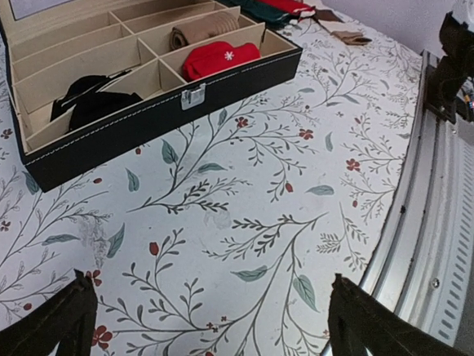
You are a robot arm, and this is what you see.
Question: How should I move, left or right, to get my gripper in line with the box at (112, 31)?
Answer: Left, no doubt.

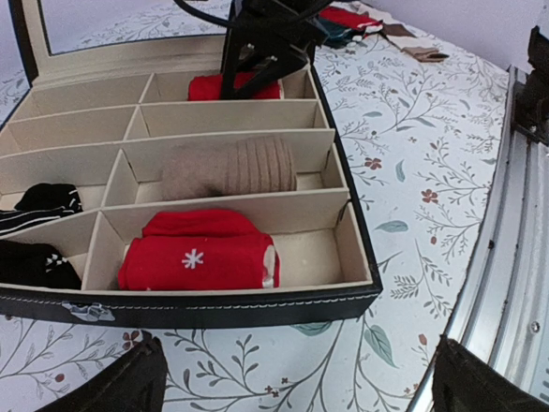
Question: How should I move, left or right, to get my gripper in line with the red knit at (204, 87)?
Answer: Left, no doubt.

